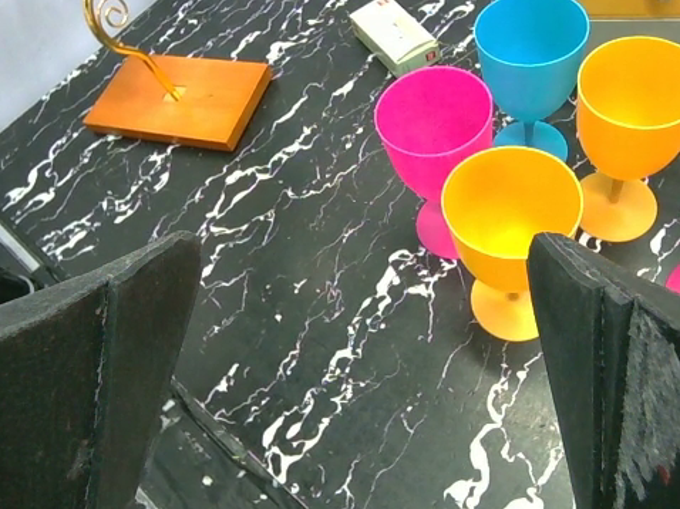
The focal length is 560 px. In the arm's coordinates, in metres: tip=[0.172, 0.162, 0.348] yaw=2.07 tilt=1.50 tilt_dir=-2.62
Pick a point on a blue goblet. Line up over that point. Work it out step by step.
Blue goblet: pixel (529, 31)
Spot straight below the gripper: (474, 451)
Gap right in the image ≈ 0.086 m
Gap up in the image ≈ 0.289 m
Image right, in the arm's axes = (cos(yaw), sin(yaw)) = (cos(2.07), sin(2.07)) = (-0.479, 0.878)
Image up, in the arm's axes = (-sin(yaw), cos(yaw)) = (-0.878, -0.479)
Move = gap right × image right + gap up × image up = 0.086 × (-0.479, 0.878) + 0.289 × (-0.878, -0.479) = (-0.295, -0.063) m
New position = tip + move = (0.172, 0.162) + (-0.295, -0.063) = (-0.123, 0.099) m
Length of the move = √((-0.295)² + (-0.063)²) = 0.302 m
Lined up to begin with (within 0.02 m)? 0.302 ≥ 0.02, so no
